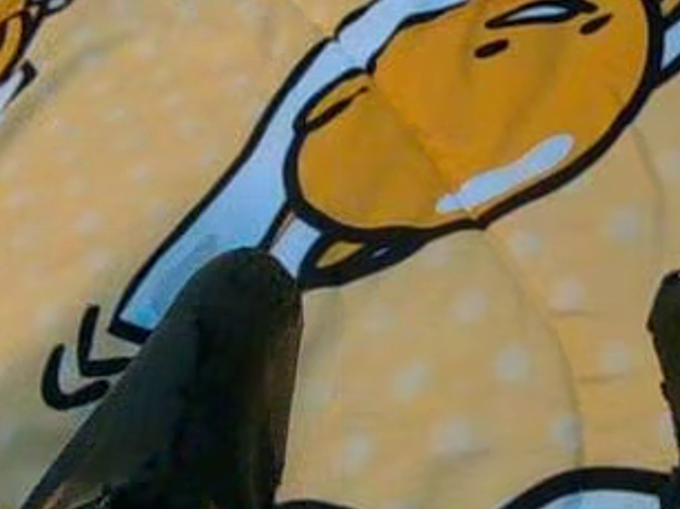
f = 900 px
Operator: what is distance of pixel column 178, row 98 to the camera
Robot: 0.382 m.
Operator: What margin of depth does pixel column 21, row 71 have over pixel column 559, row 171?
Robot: 0.158 m.
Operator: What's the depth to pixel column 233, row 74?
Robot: 0.378 m.
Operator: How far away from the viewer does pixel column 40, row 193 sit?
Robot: 0.373 m.
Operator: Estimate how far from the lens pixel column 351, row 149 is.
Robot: 0.322 m.
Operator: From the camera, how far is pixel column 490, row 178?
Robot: 0.292 m.
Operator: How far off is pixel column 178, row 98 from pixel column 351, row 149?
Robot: 0.098 m.
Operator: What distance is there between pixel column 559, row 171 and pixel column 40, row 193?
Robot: 0.211 m.
